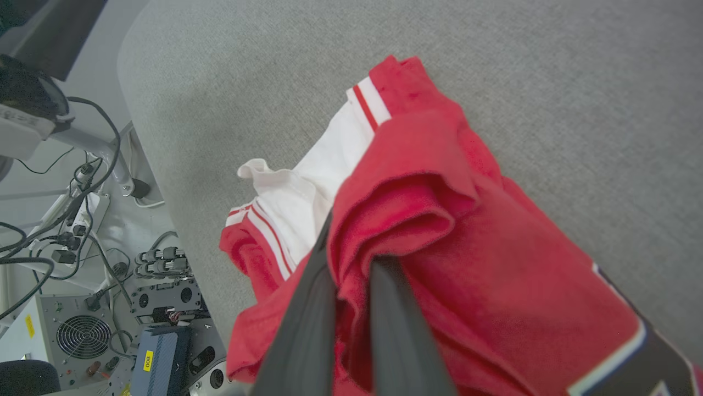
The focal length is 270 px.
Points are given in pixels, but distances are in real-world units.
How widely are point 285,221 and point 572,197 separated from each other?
160 millimetres

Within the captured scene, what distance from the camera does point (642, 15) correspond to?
0.15 metres

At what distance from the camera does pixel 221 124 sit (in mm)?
243

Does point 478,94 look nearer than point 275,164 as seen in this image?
Yes

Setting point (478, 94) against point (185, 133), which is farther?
point (185, 133)

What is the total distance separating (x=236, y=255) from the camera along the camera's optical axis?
19.4cm

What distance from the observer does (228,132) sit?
0.24m

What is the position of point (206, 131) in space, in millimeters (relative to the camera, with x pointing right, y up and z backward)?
(-133, 59, -250)

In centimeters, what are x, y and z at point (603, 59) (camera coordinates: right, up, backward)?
(14.6, 7.7, -14.7)

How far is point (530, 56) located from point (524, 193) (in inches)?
3.58

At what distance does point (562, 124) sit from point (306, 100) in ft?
0.55

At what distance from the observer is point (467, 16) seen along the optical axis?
0.18 metres

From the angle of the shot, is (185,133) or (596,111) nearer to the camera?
(596,111)

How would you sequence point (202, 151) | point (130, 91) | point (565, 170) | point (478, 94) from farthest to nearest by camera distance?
1. point (130, 91)
2. point (202, 151)
3. point (478, 94)
4. point (565, 170)

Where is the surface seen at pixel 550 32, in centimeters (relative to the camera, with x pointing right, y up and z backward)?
(12.5, 10.1, -16.2)

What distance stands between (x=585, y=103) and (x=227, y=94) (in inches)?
10.57

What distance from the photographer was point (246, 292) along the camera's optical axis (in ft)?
0.63

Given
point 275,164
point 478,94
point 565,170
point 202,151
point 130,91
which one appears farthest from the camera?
point 130,91

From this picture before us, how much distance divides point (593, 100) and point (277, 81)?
218 mm

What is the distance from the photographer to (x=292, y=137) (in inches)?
8.18

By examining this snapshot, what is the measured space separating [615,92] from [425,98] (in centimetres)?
10.3

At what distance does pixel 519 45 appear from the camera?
0.17 m

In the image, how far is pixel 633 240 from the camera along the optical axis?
0.389 ft
